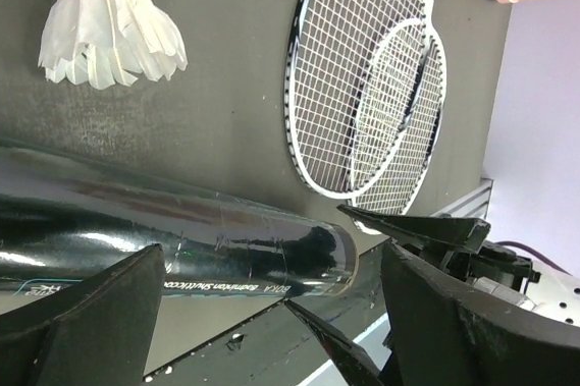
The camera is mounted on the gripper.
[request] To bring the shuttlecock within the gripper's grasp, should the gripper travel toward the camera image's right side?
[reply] no
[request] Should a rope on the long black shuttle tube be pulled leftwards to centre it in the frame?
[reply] no
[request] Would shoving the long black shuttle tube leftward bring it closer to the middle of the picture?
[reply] no
